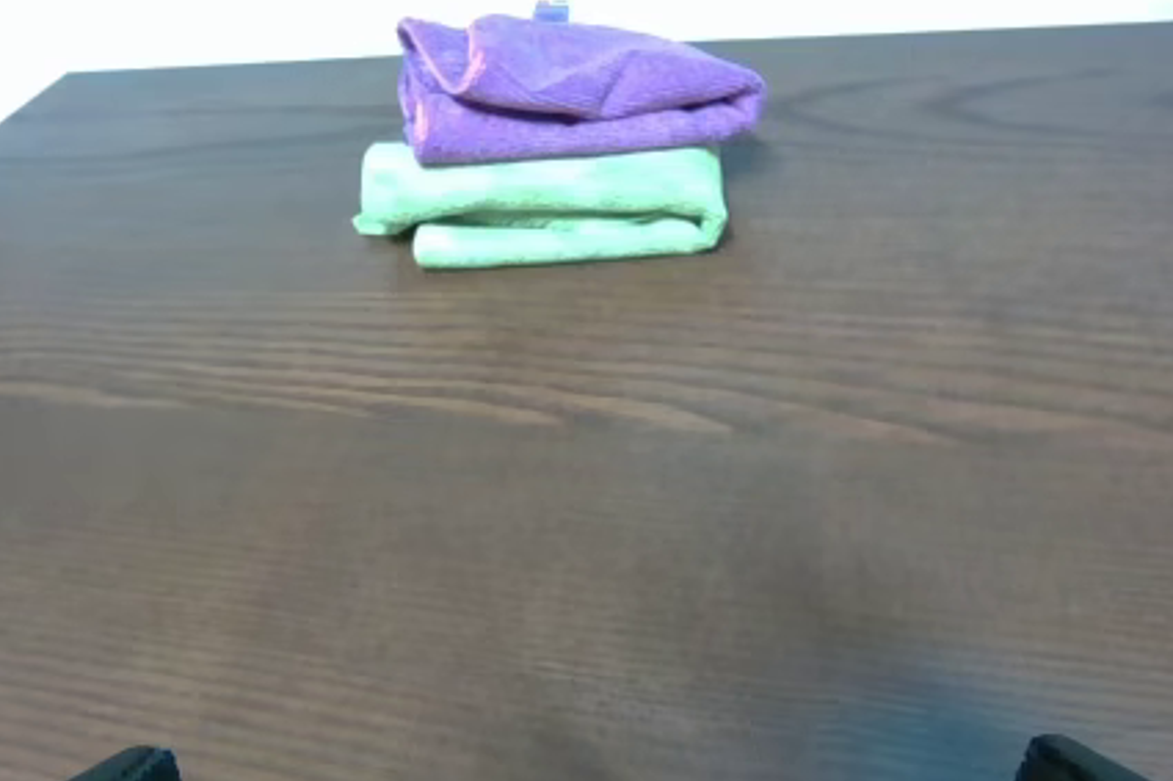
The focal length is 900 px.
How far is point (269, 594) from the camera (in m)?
0.289
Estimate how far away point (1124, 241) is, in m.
0.364
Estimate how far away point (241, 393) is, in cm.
36.3
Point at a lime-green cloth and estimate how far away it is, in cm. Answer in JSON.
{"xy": [625, 205], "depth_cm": 38.3}
